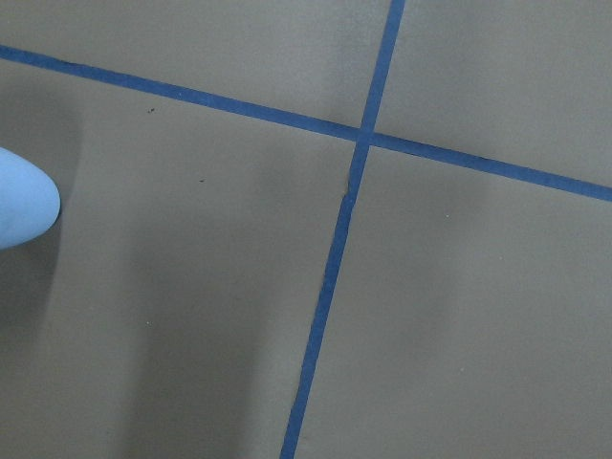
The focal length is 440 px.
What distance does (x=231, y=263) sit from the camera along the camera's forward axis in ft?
1.08

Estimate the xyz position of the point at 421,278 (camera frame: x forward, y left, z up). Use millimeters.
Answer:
(328, -85, -38)

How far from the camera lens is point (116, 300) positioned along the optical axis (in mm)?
330

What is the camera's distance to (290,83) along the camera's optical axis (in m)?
0.33

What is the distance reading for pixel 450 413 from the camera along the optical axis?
1.070 feet

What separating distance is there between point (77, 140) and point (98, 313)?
0.13 metres

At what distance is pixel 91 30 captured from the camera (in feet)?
1.09

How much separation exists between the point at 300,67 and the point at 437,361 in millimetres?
242

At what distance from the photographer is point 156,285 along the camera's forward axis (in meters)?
0.33

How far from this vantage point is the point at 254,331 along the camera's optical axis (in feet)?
1.08

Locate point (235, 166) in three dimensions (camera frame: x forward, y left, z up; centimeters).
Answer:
(33.1, 5.3, 4.6)

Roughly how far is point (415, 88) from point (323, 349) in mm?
206

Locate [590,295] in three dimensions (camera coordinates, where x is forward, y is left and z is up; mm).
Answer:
(326, -210, -50)

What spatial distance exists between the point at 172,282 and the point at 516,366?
263 millimetres

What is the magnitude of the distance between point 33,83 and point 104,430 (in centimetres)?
26.7

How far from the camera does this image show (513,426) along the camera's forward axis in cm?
32.5

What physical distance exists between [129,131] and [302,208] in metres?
0.14

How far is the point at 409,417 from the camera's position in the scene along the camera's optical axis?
0.33 metres
